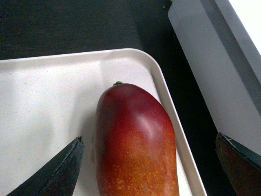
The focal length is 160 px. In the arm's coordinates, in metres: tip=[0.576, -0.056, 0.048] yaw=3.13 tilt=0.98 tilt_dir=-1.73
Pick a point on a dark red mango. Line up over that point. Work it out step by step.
Dark red mango: pixel (136, 143)
Spot straight below the gripper: (146, 139)
Offset right in the image ≈ -0.006 m
Offset up in the image ≈ -0.002 m
Image right, in the arm's axes = (cos(yaw), sin(yaw)) = (cos(3.13), sin(3.13)) = (-1.000, 0.012)
Image up, in the arm's axes = (-sin(yaw), cos(yaw)) = (-0.012, -1.000)
Move = offset right * image right + offset up * image up = -0.006 * (-1.000, 0.012) + (-0.002) * (-0.012, -1.000) = (0.006, 0.002) m
New position = tip + move = (0.576, -0.056) + (0.006, 0.002) = (0.582, -0.054) m
Length of the move = sqrt(0.006^2 + 0.002^2) = 0.006 m
Lined up before the move (within 0.02 m)? 0.006 < 0.02, so yes
